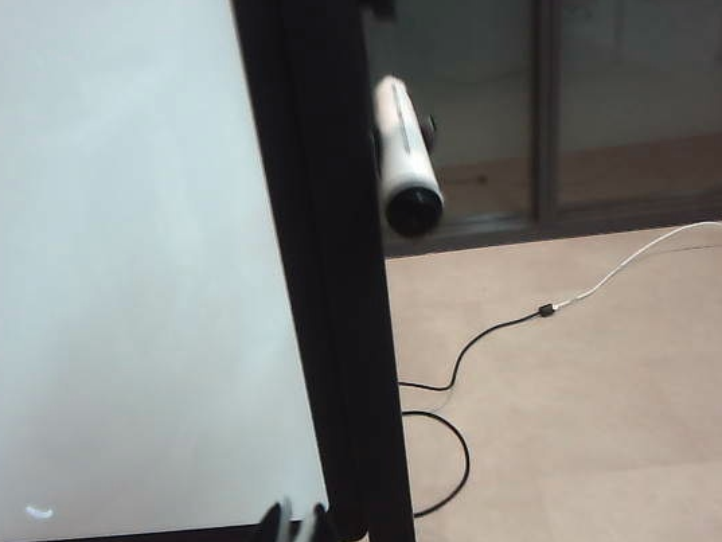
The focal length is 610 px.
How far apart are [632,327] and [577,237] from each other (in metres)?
0.438

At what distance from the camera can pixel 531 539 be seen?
1004mm

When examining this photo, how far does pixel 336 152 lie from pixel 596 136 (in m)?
1.587

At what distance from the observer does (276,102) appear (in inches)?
7.30

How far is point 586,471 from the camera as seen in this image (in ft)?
3.626

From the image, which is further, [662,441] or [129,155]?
[662,441]

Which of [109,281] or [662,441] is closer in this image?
[109,281]

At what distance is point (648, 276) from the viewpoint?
152.0cm

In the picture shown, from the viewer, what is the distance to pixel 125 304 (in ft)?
0.733

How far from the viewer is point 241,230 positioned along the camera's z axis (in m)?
0.212

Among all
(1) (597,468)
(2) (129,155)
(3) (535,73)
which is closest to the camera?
(2) (129,155)

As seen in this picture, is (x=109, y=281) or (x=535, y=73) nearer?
(x=109, y=281)

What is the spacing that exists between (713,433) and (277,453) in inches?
43.47

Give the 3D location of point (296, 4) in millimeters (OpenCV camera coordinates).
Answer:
(-18, -73, 169)

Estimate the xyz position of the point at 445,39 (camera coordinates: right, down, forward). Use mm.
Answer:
(206, -563, 1497)

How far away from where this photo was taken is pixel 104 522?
0.275 meters

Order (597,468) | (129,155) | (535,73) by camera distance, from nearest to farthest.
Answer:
(129,155) → (597,468) → (535,73)

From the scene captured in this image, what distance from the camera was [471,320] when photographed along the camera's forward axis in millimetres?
1473

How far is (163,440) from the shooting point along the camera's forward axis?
10.02 inches

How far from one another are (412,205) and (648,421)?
1.161 metres

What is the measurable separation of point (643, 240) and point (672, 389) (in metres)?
0.613

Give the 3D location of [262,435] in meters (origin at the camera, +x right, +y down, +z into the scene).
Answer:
(-0.040, 0.068, 0.252)

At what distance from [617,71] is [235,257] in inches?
61.30
